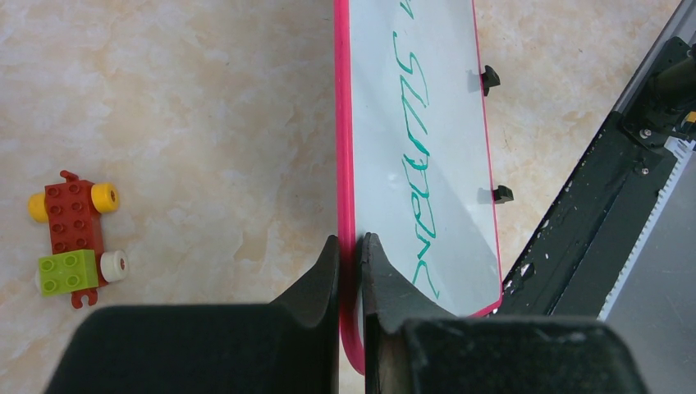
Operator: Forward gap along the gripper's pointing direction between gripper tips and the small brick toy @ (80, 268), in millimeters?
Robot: ~57 mm
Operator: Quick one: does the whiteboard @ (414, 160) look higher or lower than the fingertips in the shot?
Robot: Higher
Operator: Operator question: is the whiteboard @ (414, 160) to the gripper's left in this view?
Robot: No
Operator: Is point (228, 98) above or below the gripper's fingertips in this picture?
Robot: Above
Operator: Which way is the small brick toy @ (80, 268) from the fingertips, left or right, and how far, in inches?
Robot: Left by 8.7 in
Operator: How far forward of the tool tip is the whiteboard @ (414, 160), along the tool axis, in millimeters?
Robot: ~70 mm
